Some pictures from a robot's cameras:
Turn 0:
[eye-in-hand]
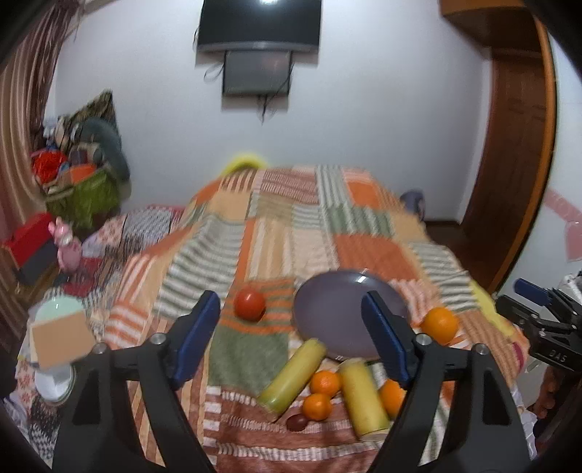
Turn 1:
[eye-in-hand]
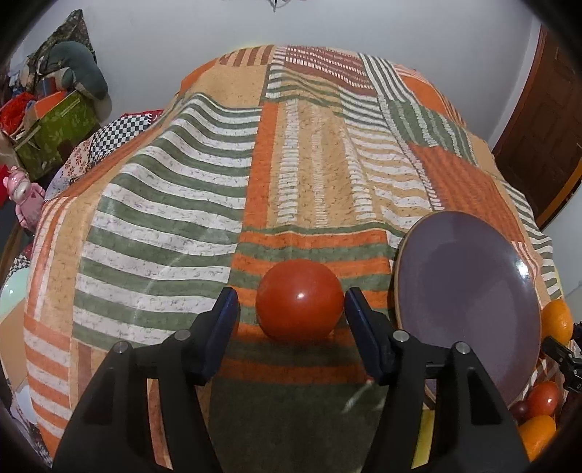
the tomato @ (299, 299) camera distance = 3.5 inches
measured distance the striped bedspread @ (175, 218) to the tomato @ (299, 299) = 4.8 inches
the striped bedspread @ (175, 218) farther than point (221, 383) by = 2.4 inches
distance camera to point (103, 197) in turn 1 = 4.9 inches
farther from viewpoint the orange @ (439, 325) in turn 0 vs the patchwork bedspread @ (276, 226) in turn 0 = the patchwork bedspread
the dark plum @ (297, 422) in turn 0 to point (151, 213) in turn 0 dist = 35.3 inches
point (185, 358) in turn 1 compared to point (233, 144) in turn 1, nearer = point (185, 358) in turn 1
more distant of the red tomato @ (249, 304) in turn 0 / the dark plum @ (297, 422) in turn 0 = the red tomato
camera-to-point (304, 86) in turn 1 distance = 10.9 inches
